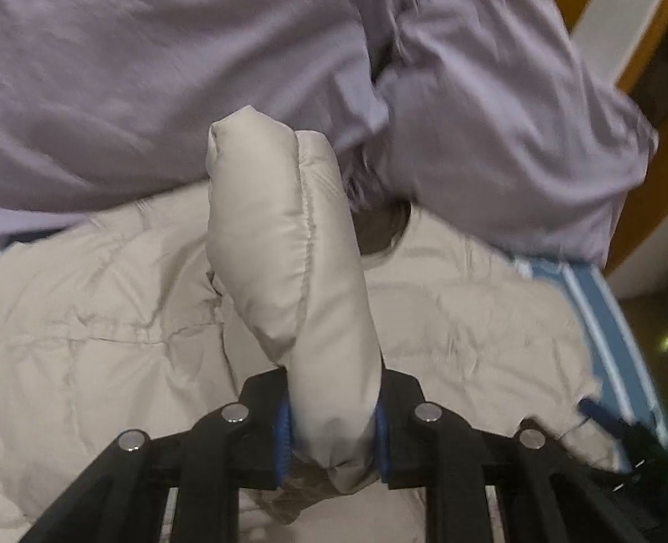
depth to the spot at pixel (338, 537): 6 inches
camera-to-spot at pixel (99, 429) distance: 6 inches
the spot at pixel (338, 537) distance from the spot at pixel (267, 38): 14 inches
range the spot at pixel (542, 3) to the spot at pixel (99, 429): 22 inches
estimated depth of the spot at pixel (267, 38): 9 inches
